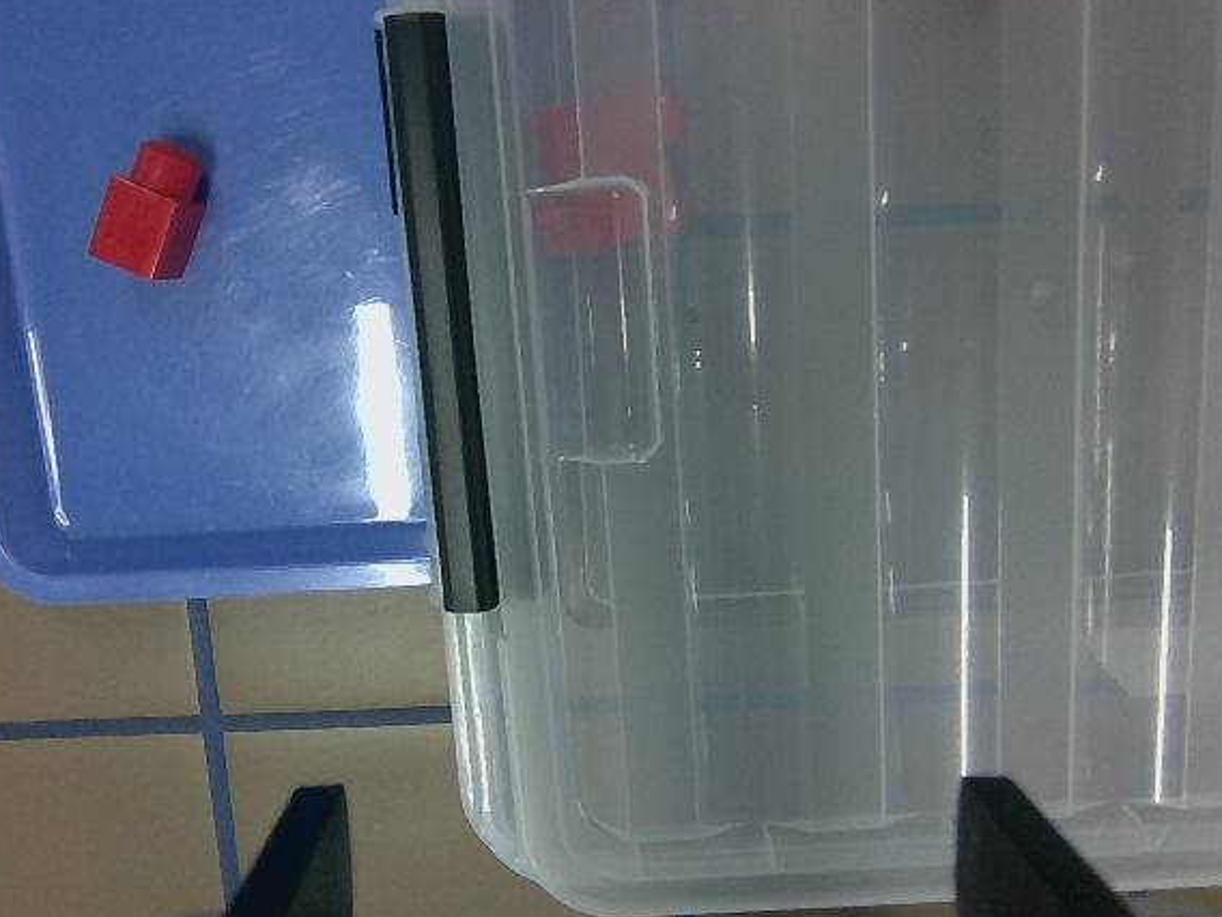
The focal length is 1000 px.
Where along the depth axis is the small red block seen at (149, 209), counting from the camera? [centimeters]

43.7 cm

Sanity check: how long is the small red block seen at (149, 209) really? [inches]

2.3 in

